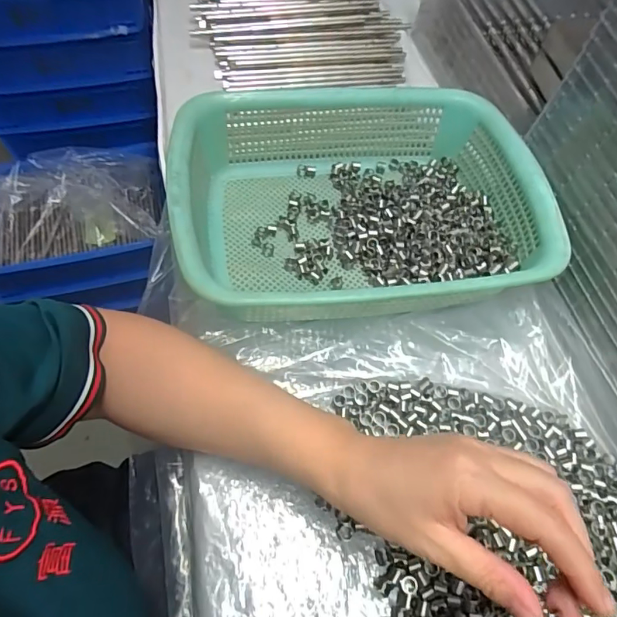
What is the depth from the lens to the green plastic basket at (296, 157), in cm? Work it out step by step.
Edge pixels: (166, 208), (552, 188)
True size across the line of sight ≈ 33.0 cm
Size in pixels = √((552 − 166)² + (208 − 188)²) = 387 px
Focal length ≈ 470 px
Distance = focal length × true size ÷ size in pixels = 470 × 33.0 ÷ 387 = 40.1 cm
